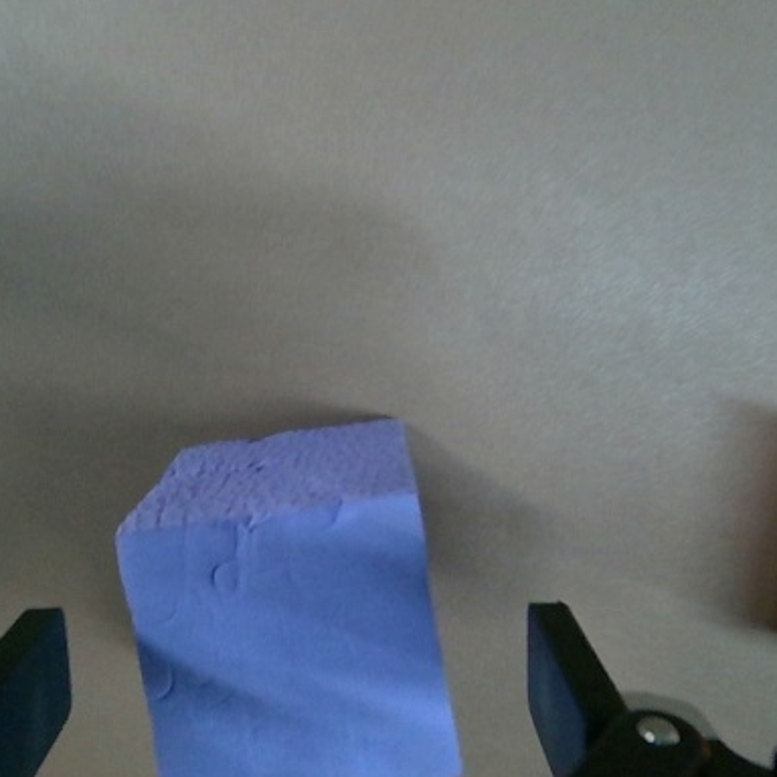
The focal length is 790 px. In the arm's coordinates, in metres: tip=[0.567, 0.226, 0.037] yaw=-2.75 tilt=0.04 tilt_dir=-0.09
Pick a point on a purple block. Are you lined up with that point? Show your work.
Purple block: at (290, 612)
Spot straight below the gripper: (299, 616)
Gap right in the image ≈ 0.000 m
Gap up in the image ≈ 0.010 m
Image right, in the arm's axes = (cos(yaw), sin(yaw)) = (cos(-2.75), sin(-2.75)) = (-0.924, -0.382)
Image up, in the arm's axes = (-sin(yaw), cos(yaw)) = (0.382, -0.924)
Move = gap right × image right + gap up × image up = 0.000 × (-0.924, -0.382) + 0.010 × (0.382, -0.924) = (0.004, -0.009) m
Goal = tip + move = (0.567, 0.226) + (0.004, -0.009) = (0.571, 0.217) m
Length of the move = √(0.004² + (-0.009)²) = 0.010 m
Lined up (within 0.02 m)? 0.010 < 0.02, so yes
